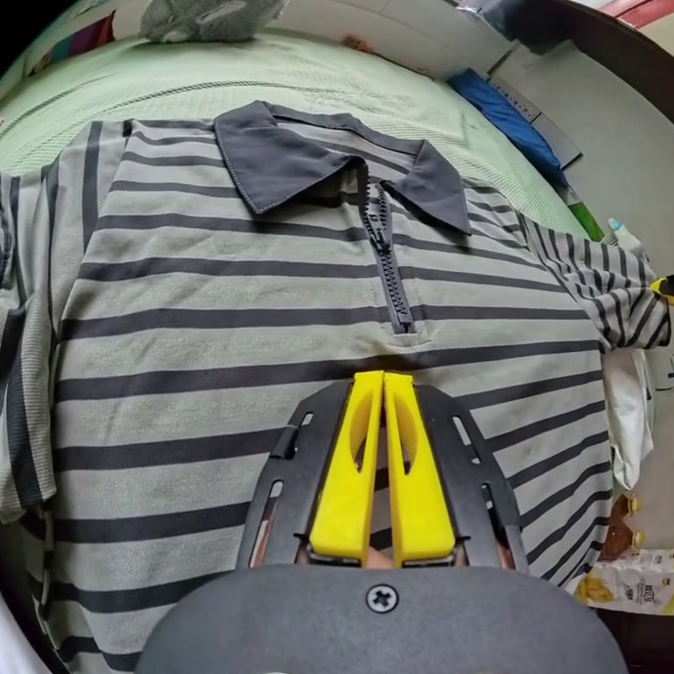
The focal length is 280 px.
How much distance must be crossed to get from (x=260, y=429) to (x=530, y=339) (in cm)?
26.1

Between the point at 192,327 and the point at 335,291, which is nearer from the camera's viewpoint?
the point at 192,327

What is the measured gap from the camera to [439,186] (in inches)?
11.97

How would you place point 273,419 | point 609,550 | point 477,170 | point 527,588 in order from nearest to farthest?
point 527,588 < point 273,419 < point 477,170 < point 609,550

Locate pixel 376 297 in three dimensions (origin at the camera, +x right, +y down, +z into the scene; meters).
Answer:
(0.028, -0.029, 0.200)

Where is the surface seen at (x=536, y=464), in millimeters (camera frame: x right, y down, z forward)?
(178, 109, 183)

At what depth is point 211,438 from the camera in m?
0.127

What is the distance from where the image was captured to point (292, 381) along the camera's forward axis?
0.511 feet

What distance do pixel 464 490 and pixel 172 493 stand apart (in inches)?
5.16

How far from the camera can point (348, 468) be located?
0.249ft

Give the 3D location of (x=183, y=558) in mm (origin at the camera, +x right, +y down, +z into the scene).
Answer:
(-87, 106, 100)

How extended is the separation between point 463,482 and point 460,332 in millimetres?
167

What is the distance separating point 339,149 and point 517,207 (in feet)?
1.214

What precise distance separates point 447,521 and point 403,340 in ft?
0.478

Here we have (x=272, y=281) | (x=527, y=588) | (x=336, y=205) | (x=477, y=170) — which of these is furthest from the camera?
(x=477, y=170)

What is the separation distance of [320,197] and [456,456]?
0.216 metres

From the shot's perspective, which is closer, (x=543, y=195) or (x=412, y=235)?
(x=412, y=235)

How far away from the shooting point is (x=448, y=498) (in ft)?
0.203

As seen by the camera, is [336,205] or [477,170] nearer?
[336,205]

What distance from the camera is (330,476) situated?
0.074 metres

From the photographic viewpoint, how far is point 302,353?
0.544ft

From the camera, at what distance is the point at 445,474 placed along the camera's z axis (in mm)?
69

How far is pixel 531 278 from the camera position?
0.281m
